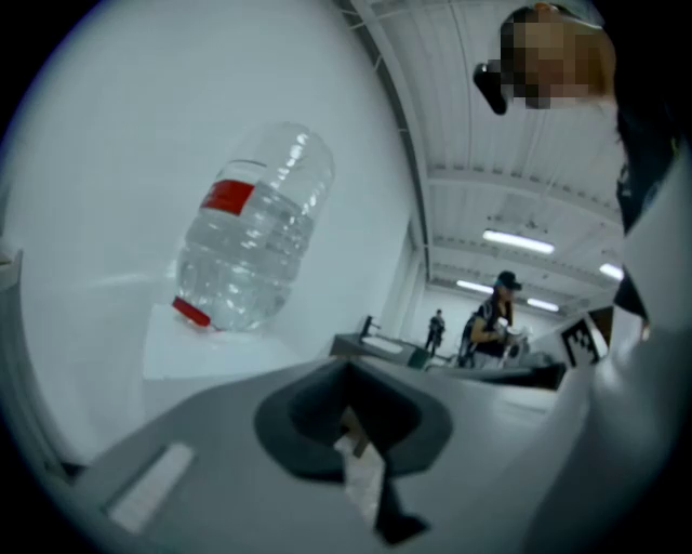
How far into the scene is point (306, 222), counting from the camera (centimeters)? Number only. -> 32.5
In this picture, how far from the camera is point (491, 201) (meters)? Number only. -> 2.068
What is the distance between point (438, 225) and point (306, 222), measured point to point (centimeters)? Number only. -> 391.1
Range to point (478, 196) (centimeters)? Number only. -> 210.7
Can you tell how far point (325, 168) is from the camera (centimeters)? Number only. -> 32.8
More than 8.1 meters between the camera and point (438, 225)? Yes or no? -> no
